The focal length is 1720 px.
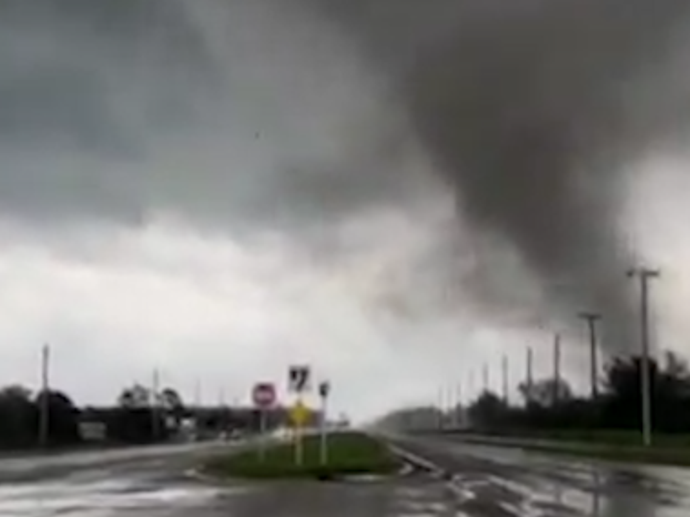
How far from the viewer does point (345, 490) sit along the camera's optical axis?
42.2 metres

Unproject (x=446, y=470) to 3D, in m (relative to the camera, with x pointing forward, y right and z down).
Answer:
(59.57, 3.54, 7.36)

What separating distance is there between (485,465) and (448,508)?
34.8 metres

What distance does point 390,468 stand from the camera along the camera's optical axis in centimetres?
6096

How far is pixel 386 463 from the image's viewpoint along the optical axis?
6804 cm

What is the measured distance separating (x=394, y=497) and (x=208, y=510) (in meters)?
5.78

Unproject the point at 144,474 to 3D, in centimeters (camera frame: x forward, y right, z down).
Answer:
(5813, -669, 723)

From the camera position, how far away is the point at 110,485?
1893 inches

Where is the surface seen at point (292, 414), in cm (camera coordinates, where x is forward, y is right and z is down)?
(5980, -182, 540)

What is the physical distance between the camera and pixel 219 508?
1349 inches

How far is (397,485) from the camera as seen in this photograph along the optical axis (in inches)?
1797

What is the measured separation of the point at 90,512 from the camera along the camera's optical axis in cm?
3311

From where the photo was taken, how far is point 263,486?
4498cm

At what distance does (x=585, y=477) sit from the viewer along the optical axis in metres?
52.5

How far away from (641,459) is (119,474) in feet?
95.6

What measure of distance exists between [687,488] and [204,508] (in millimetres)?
15564
